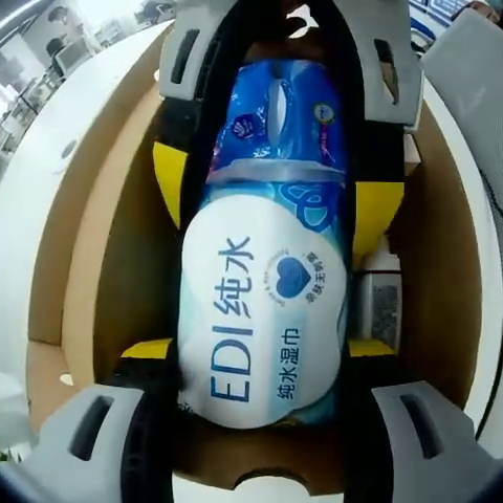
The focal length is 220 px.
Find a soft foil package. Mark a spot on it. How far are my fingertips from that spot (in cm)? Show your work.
Where the fingertips would meet: at (248, 328), depth ~ 12.4 cm
Soft foil package: at (262, 322), depth ~ 8.5 cm
Forward = object depth - fingertip depth = 8.5 - 12.4 = -3.9 cm
Right of the fingertips ~ 0.7 cm
Down from the fingertips ~ -1.9 cm
Straight-line distance = sqrt(forward**2 + right**2 + down**2) = sqrt((-3.9)**2 + 0.7**2 + (-1.9)**2) = 4.4 cm
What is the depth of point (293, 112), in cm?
12.4
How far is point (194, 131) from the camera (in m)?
0.082
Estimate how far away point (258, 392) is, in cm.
7.8
